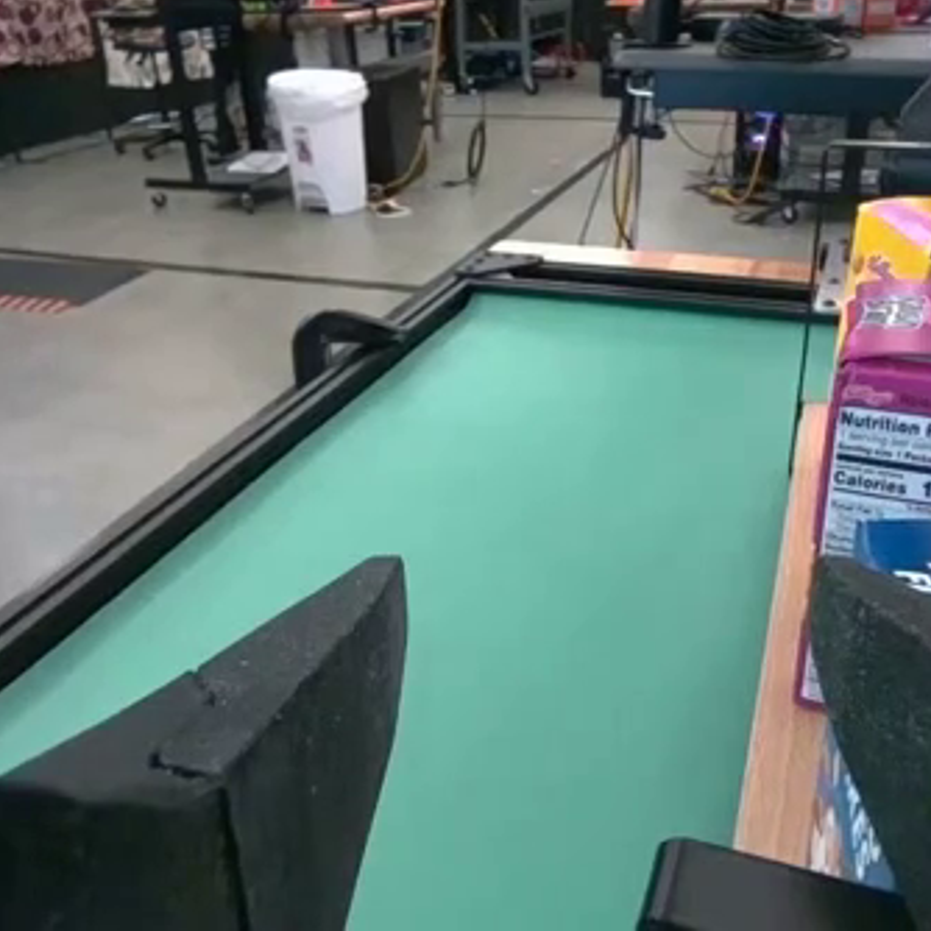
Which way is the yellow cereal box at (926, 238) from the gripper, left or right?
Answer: Right
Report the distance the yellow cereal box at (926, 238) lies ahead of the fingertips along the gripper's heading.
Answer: 21 cm
